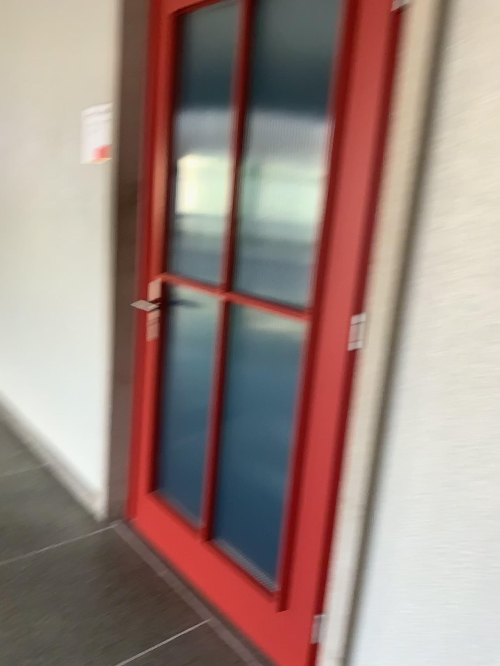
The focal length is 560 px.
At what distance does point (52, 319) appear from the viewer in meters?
2.82

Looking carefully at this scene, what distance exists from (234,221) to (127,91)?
77 cm

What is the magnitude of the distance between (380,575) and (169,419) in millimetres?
1308

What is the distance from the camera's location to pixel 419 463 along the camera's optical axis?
1.23m

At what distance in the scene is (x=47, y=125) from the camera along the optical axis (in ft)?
8.77

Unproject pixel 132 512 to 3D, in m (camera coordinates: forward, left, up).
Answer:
(2.39, 0.51, -0.78)

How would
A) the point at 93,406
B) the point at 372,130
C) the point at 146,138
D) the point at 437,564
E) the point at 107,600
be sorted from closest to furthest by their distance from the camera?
the point at 437,564, the point at 372,130, the point at 107,600, the point at 146,138, the point at 93,406

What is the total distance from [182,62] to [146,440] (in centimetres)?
143

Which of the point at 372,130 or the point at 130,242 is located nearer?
the point at 372,130

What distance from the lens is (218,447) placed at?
1909mm

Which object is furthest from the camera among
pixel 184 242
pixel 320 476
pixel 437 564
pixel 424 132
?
pixel 184 242

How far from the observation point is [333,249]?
1431 mm

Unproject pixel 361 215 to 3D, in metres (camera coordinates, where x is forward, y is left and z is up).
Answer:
(1.36, -0.27, 0.28)

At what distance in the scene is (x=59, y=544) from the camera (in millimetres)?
2217

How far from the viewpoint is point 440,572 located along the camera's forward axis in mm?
1208

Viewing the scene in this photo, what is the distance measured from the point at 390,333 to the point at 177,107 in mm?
1259

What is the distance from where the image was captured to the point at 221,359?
182cm

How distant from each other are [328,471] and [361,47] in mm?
1073

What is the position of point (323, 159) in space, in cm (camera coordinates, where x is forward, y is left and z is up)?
(145, -19, 45)

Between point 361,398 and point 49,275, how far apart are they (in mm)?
2030

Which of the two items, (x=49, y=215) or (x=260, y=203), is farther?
(x=49, y=215)

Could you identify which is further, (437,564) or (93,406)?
(93,406)

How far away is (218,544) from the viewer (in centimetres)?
195
